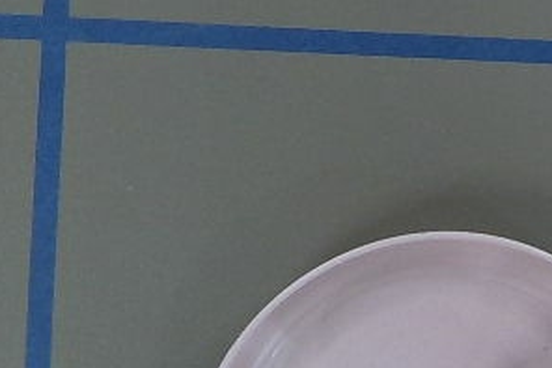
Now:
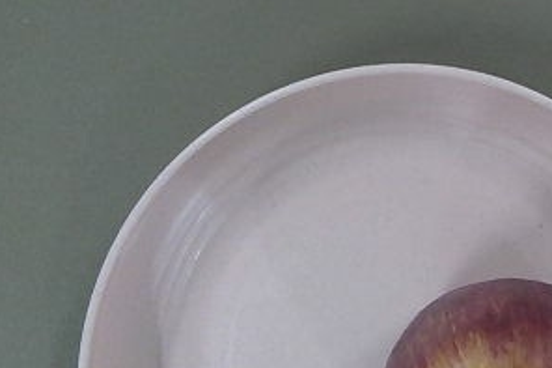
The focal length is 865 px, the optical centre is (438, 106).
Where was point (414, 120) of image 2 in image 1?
[448, 268]
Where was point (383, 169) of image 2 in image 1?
[422, 306]
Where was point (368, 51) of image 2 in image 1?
[408, 209]
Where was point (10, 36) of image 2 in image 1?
[117, 200]
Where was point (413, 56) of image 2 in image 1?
[444, 214]
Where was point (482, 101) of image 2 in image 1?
[503, 257]
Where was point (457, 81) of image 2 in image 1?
[485, 243]
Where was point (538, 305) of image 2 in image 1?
out of view
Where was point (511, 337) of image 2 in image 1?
out of view
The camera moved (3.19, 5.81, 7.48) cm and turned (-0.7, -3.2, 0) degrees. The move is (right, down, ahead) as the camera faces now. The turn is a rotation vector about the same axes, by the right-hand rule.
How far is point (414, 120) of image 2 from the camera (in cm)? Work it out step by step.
In image 1: (448, 268)
Lens distortion: small
Corrected for the turn = (448, 268) rotated by (0.7, 3.2, 0) degrees = (496, 257)
Disparity in y = 257 - 120 = 137 px
Pixels from centre = 257 - 106 = 151 px
Depth = (focal length · move down - pixels from centre · move ahead) / disparity = (865 · 5.81 - 151 · 7.48) / 137 = (5025.65 - 1129.48) / 137 = 3896.17 / 137 = 28.4 cm
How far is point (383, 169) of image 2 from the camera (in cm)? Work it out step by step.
In image 1: (422, 306)
Lens distortion: small
Corrected for the turn = (422, 306) rotated by (0.7, 3.2, 0) degrees = (470, 295)
Disparity in y = 295 - 169 = 126 px
Pixels from centre = 295 - 106 = 189 px
Depth = (focal length · move down - pixels from centre · move ahead) / disparity = (865 · 5.81 - 189 · 7.48) / 126 = (5025.65 - 1413.72) / 126 = 3611.93 / 126 = 28.7 cm
